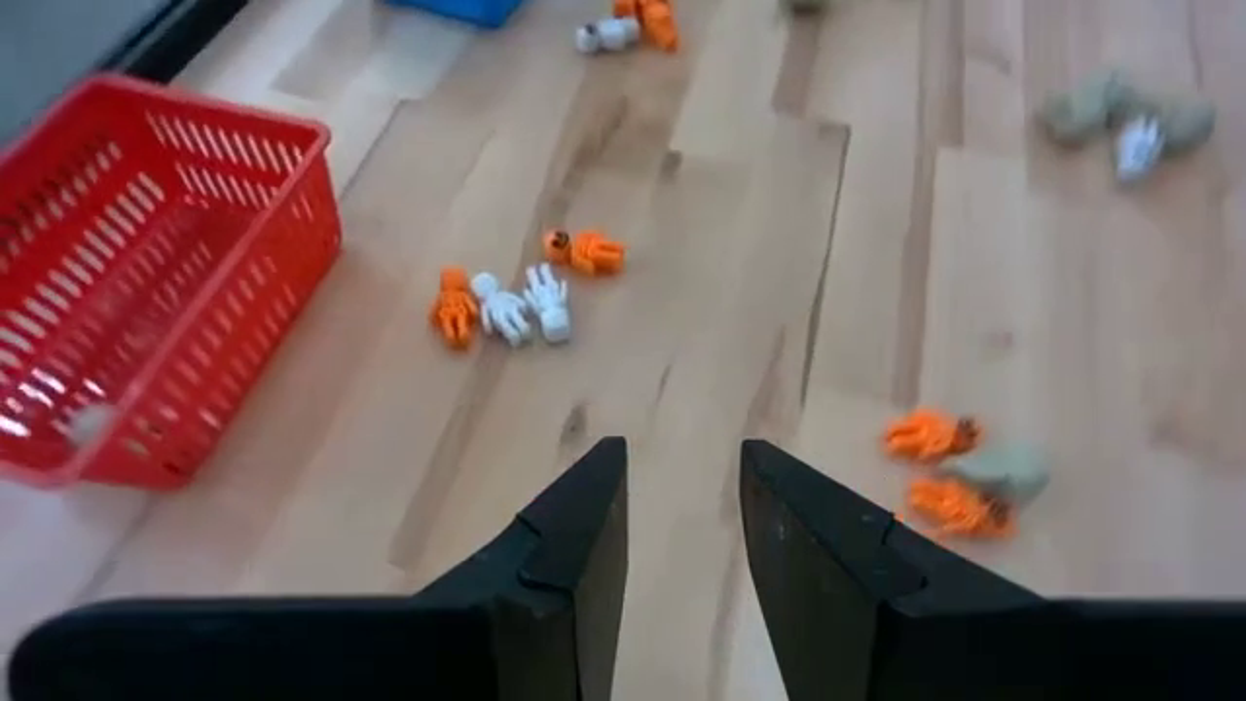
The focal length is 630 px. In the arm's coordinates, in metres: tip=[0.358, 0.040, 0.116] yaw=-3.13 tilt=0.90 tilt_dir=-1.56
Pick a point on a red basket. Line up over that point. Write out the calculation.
Red basket: at (170, 226)
Where the gripper would land: (658, 602)
Error right in the image ≈ -0.222 m
Error up in the image ≈ 0.160 m
Image right, in the arm's axes = (cos(yaw), sin(yaw)) = (cos(-3.13), sin(-3.13)) = (-1.000, -0.012)
Image up, in the arm's axes = (-sin(yaw), cos(yaw)) = (0.012, -1.000)
Move = error right × image right + error up × image up = -0.222 × (-1.000, -0.012) + 0.160 × (0.012, -1.000) = (0.224, -0.157) m
New position = tip + move = (0.358, 0.040) + (0.224, -0.157) = (0.582, -0.117) m
Distance to move = √(0.224² + (-0.157)²) = 0.274 m
Lined up already (within 0.02 m)? 0.274 ≥ 0.02, so no
